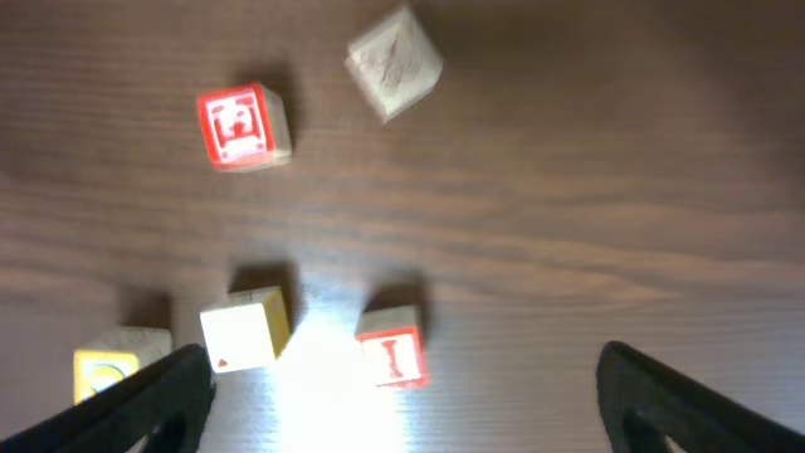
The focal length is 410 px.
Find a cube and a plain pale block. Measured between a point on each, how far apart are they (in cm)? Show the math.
Cube: at (390, 339), depth: about 18.8 cm
Plain pale block: at (130, 346), depth: about 19.8 cm
Offset across the image: about 12.8 cm
Depth offset = 19.8 - 18.8 = 1.0 cm
Total distance = sqrt(offset across the image^2 + depth offset^2) = sqrt(12.8^2 + 1.0^2) = 12.8 cm
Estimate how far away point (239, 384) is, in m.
0.224
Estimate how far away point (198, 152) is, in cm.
20.9
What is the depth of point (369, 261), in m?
0.215
